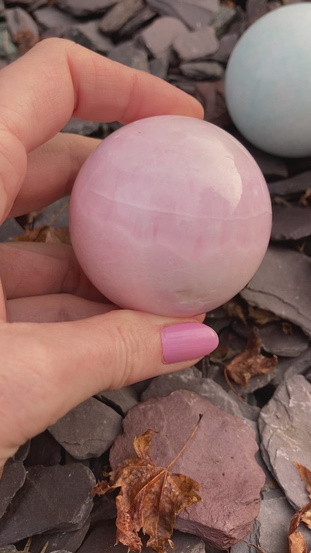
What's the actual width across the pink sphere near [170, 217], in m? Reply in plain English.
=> In reality, the pink sphere near [170, 217] is 0.059 m wide.
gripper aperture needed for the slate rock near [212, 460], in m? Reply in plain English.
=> A grasp on the slate rock near [212, 460] requires a jaw opening of about 0.055 m.
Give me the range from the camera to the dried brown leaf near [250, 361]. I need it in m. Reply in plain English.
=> Looking through the camera, the dried brown leaf near [250, 361] is about 0.226 m away.
